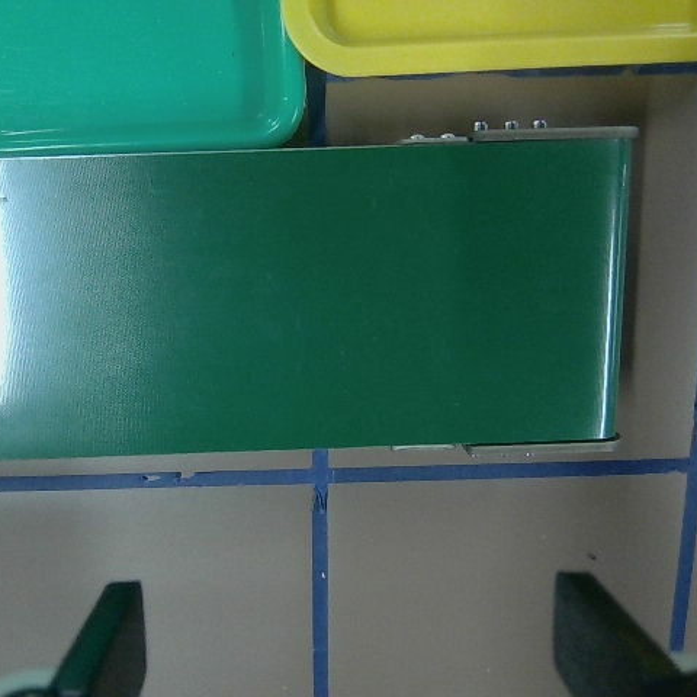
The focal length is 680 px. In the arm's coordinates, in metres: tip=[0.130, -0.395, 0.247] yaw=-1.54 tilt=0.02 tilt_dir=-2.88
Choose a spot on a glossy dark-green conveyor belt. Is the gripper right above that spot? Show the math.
Glossy dark-green conveyor belt: pixel (410, 294)
Going straight down, the gripper lands at: (317, 413)
Gap right in the image: about 0.047 m
Gap up in the image: about 0.060 m
Image right, in the arm's axes = (cos(yaw), sin(yaw)) = (cos(-1.54), sin(-1.54)) = (0.031, -1.000)
Image up, in the arm's axes = (-sin(yaw), cos(yaw)) = (1.000, 0.031)
Move = gap right * image right + gap up * image up = 0.047 * (0.031, -1.000) + 0.060 * (1.000, 0.031) = (0.061, -0.045) m
Target = tip + move = (0.130, -0.395) + (0.061, -0.045) = (0.191, -0.440) m
Distance to move = sqrt(0.061^2 + (-0.045)^2) = 0.076 m
Lined up (within 0.02 m)? 0.076 >= 0.02, so no
